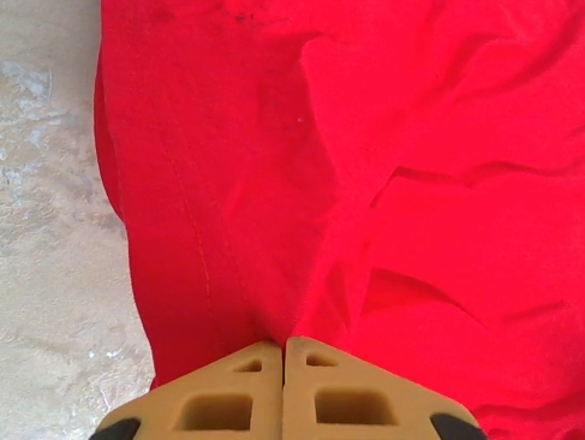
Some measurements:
Query: In terms of distance from the camera, by what margin does the surface at [535, 67] exceed the surface at [178, 230], in mm? Reply in plain English.
Result: The extra depth of the surface at [535, 67] over the surface at [178, 230] is 245 mm.
Query: Estimate depth: the surface at [529, 82]. Give it in mm. Reply in plain English.
Result: The estimated depth of the surface at [529, 82] from the camera is 368 mm.
Query: distance from camera to the surface at [342, 285], in mm? Reply in plain English.
Result: The surface at [342, 285] has a depth from the camera of 282 mm.
Query: does the surface at [483, 124] sit closer to the lens than the surface at [99, 5] does
Result: nope
Query: Not the pixel distance, the real one: how far is the surface at [178, 230] from the surface at [483, 124], in mm? Reply in plain English.
Result: Taking depth into account, the surface at [178, 230] and the surface at [483, 124] are 287 mm apart.
Query: Find the depth of the surface at [401, 232]. Give it in mm. Reply in plain English.
Result: The surface at [401, 232] sits 313 mm from the camera.
